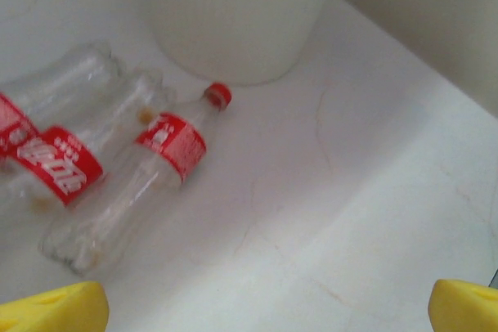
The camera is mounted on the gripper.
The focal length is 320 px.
Name the side of the red cap at column 218, row 94 where the white plastic bottle at column 46, row 96 isn't, right or left. right
If the photo were cut vertically halfway between the white plastic bottle at column 46, row 96 and the red cap at column 218, row 94, would the white plastic bottle at column 46, row 96 be on the left or right piece? left
